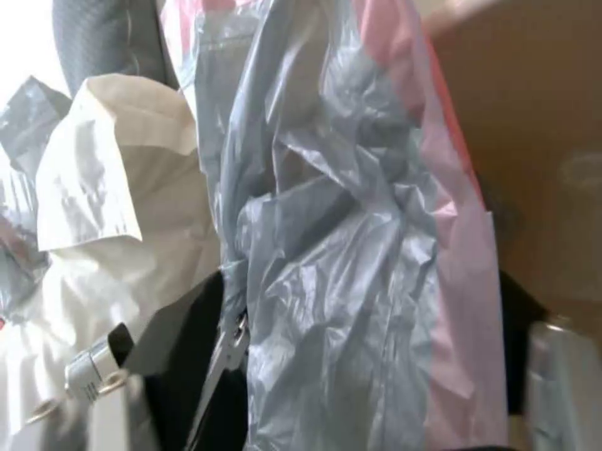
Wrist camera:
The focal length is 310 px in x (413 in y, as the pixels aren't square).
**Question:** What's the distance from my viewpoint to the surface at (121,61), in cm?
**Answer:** 56.5 cm

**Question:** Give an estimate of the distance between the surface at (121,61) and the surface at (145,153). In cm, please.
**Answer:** 27.4 cm

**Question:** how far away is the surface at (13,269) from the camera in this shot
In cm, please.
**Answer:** 41.8 cm

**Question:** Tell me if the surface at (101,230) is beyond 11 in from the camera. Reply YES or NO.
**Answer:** YES

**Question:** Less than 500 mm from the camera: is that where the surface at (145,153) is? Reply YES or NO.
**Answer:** YES

